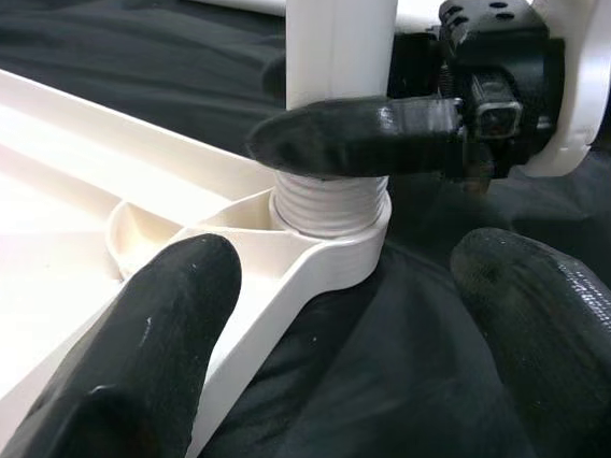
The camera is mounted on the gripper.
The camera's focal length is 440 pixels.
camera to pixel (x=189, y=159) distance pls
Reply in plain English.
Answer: The camera is 231 millimeters from pixel (x=189, y=159).
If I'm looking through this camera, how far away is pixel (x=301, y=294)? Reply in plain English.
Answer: Roughly 176 millimeters.
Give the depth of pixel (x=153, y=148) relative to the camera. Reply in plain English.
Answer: That's 243 millimeters.
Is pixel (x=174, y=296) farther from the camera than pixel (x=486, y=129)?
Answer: no
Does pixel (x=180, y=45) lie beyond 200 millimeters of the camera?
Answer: yes
